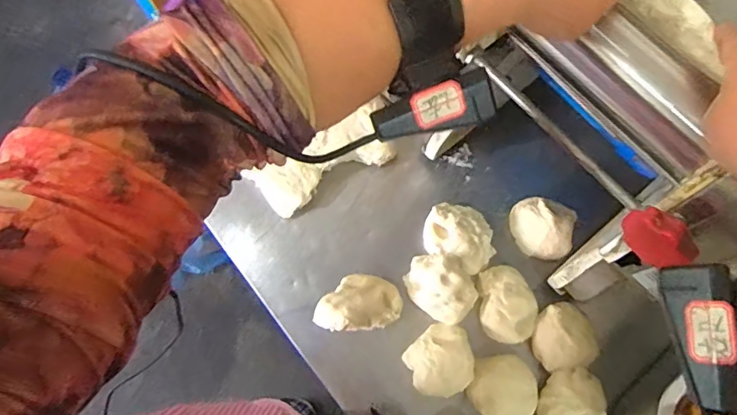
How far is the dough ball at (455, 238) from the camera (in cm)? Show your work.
Edge pixels: (426, 217), (495, 253)
Physical size ≈ 9.5 cm
Size in the image = √((495 − 426)² + (253 − 217)²) = 78 px
Focal length ≈ 510 px
Depth = focal length × physical size / size in the image = 510 × 9.5 / 78 = 62.1 cm
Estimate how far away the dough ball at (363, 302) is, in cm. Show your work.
Edge pixels: (314, 308), (403, 305)
Physical size ≈ 10.4 cm
Size in the image = √((403 − 314)² + (308 − 305)²) = 89 px
Depth = focal length × physical size / size in the image = 510 × 10.4 / 89 = 59.6 cm
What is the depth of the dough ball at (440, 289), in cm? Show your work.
Edge pixels: (406, 290), (477, 290)
Physical size ≈ 8.3 cm
Size in the image = 477 − 406 = 71 px
Depth = focal length × physical size / size in the image = 510 × 8.3 / 71 = 59.6 cm
